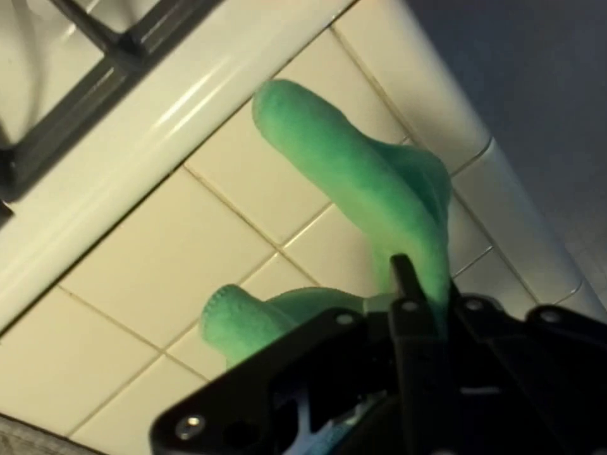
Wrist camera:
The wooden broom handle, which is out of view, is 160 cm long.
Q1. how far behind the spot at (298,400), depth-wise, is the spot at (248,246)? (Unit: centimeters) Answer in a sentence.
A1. It's 20.6 centimeters farther away.

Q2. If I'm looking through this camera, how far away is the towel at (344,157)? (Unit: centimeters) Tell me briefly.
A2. Somewhere near 13.8 centimeters.

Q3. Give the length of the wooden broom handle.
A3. The wooden broom handle is 160 cm long.

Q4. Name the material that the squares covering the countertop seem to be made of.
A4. Glazed ceramic tile

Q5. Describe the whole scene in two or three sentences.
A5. A black gripper is holding a soft green item, which looks like a cloth, over a counter covered in cream tiles. Part of a white stovetop with a dark grate shows at the upper left. A dark grey surface lies beyond the counter's edge on the right.

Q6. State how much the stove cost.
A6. I can't tell the stove's price from the photo.

